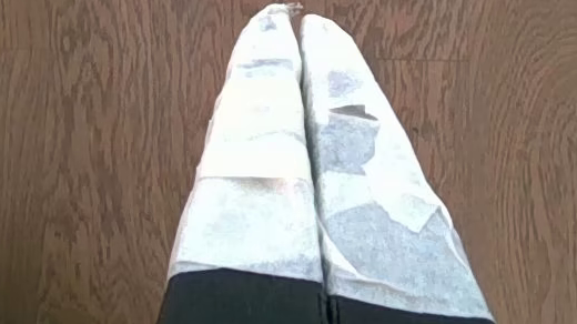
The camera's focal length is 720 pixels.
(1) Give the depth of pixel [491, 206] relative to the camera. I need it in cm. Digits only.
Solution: 69.3
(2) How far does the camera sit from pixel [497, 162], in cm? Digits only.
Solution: 69.3
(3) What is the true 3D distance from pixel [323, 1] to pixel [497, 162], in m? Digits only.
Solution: 0.222
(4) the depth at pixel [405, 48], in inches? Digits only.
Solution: 27.0
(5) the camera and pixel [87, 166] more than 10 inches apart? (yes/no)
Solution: Yes.
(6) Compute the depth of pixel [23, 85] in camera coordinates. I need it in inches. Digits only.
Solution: 25.7
